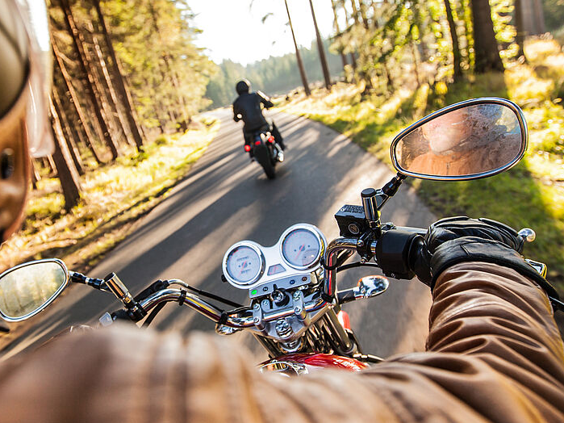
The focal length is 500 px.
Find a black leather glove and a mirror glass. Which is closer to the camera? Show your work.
Black leather glove: at (473, 249), depth ≈ 52.0 cm
Mirror glass: at (462, 141), depth ≈ 57.7 cm
Compare the depths: 52.0 < 57.7
Answer: black leather glove
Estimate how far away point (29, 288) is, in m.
0.651
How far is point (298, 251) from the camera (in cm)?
65.9
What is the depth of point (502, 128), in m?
0.565
